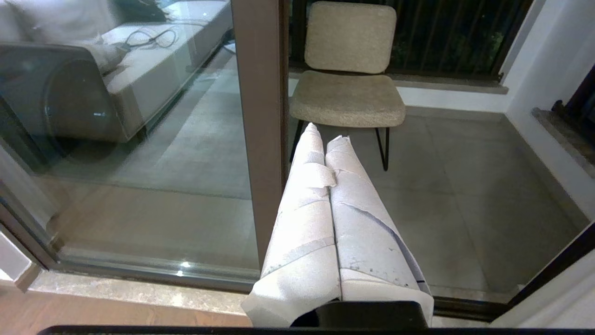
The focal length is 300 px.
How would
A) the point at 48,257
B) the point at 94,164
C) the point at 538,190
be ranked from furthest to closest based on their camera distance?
1. the point at 538,190
2. the point at 48,257
3. the point at 94,164

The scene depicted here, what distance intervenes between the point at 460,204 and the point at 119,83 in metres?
1.65

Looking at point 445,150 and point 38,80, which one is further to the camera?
point 445,150

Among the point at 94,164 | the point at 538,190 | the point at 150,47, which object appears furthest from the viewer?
the point at 538,190

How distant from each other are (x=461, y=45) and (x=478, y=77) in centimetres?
30.1

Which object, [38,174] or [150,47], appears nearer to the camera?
[150,47]

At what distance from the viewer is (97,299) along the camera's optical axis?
3.621 feet

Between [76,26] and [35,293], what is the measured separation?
112.8 centimetres

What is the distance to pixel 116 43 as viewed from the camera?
519 millimetres

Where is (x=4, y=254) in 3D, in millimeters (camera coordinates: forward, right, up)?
(1067, -1058, -295)

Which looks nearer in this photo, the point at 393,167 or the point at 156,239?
the point at 156,239

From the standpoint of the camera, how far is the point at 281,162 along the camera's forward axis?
0.64 metres

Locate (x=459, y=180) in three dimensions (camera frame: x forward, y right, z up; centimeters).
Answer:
(176.3, 94.7, -4.6)

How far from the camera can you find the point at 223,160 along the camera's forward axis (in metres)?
0.68

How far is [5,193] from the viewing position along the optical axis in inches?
34.58

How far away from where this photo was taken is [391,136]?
2.04 m

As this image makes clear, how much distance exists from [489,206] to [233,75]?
1632mm

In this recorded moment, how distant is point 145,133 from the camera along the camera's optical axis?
662mm

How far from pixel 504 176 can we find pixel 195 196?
5.947ft

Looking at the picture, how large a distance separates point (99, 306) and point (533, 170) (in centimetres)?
236.0

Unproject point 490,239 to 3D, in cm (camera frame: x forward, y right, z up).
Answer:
(146.4, 94.0, -32.8)

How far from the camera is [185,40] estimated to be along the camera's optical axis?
0.49 meters

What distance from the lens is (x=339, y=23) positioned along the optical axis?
1830 mm
